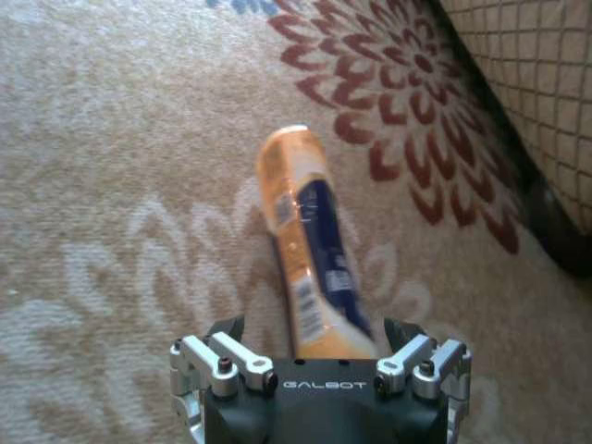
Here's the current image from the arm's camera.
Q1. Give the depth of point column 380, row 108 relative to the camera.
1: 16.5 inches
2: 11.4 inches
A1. 1

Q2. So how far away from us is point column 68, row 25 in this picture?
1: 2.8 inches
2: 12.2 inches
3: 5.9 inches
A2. 2

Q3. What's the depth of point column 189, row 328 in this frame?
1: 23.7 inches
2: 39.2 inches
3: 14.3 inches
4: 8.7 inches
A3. 4

